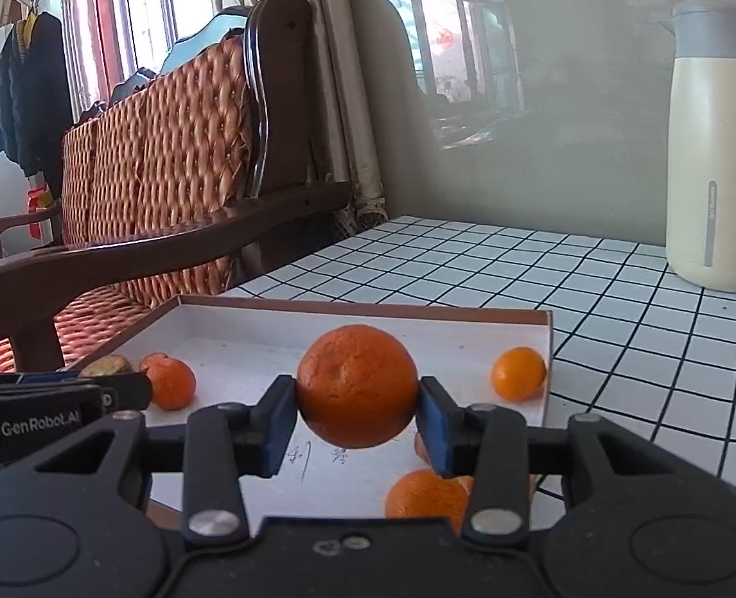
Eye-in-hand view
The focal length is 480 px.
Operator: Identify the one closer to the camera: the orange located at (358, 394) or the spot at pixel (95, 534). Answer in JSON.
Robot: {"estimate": "spot at pixel (95, 534)"}
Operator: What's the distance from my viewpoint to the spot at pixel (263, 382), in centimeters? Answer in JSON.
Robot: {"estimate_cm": 35.8}
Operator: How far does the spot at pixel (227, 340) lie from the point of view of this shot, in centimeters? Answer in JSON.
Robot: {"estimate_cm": 42.2}
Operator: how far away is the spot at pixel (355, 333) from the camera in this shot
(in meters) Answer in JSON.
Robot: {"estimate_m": 0.146}
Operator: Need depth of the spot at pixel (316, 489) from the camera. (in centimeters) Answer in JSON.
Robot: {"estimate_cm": 25.0}
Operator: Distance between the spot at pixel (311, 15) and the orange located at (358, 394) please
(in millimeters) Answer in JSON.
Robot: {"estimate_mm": 752}
